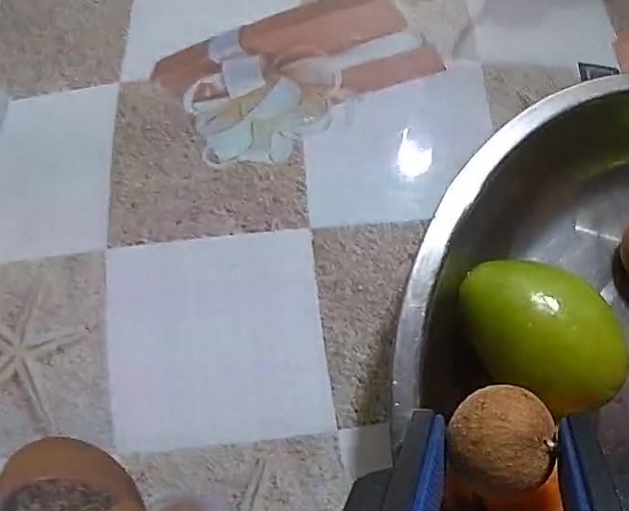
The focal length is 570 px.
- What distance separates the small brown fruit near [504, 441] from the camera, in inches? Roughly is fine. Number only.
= 4
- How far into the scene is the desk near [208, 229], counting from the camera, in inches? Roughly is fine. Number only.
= 7
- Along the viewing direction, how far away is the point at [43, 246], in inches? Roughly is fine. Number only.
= 7
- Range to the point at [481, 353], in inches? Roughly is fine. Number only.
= 6
